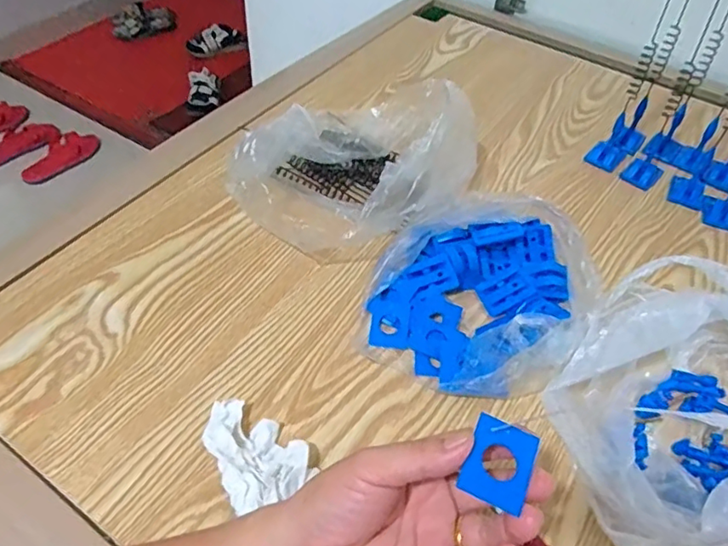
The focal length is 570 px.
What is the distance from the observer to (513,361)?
441mm

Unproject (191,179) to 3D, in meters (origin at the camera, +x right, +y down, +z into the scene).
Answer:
(-0.181, -0.098, 0.599)

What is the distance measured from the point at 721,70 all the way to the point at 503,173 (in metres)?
0.241

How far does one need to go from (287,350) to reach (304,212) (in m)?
0.144

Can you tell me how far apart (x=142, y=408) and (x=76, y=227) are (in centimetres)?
21.4

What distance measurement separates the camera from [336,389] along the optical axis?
0.444 m

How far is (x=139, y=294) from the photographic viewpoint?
49.4 centimetres

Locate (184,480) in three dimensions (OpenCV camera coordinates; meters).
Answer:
(-0.124, 0.143, 0.393)

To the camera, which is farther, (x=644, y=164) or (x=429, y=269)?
(x=644, y=164)

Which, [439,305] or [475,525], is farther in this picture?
[439,305]

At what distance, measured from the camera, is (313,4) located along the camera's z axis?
1188mm

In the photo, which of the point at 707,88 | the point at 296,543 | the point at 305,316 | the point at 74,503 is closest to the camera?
the point at 296,543

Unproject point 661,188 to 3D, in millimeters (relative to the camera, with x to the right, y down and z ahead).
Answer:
(326, -93, 629)

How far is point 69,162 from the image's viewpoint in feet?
6.140

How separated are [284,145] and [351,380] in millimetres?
243

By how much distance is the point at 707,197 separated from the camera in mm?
617

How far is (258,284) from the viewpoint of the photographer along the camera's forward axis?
0.508 m

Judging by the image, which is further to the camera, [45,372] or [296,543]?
[45,372]

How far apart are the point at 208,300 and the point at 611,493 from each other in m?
0.339

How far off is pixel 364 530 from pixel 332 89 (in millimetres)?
571

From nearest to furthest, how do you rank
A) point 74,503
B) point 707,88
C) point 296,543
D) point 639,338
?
point 296,543, point 74,503, point 639,338, point 707,88

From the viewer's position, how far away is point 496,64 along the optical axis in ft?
2.612

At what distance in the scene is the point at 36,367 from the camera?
1.450ft
